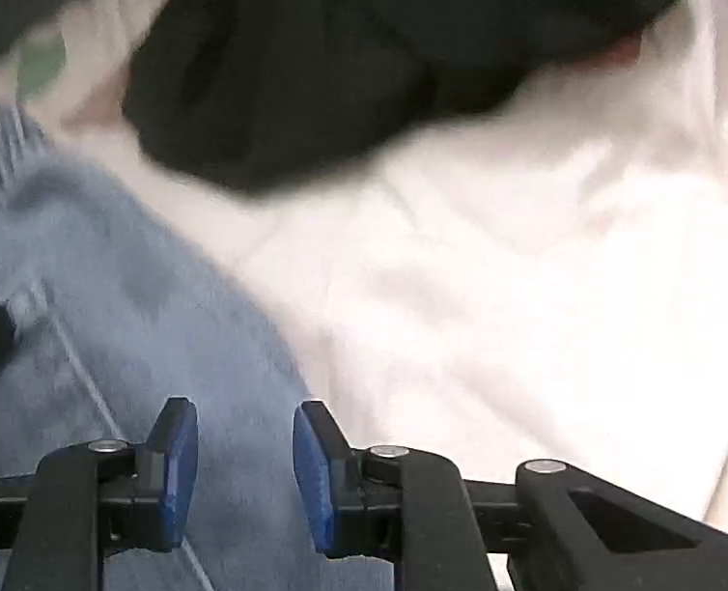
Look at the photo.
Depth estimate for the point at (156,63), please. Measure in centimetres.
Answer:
33.9
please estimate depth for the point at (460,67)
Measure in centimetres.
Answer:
27.8
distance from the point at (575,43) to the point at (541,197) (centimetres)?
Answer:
6.7
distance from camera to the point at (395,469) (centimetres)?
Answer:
10.1
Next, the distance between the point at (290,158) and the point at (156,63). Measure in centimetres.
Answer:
10.6
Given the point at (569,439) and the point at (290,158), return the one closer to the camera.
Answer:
point at (569,439)
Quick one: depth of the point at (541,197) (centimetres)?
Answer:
27.8
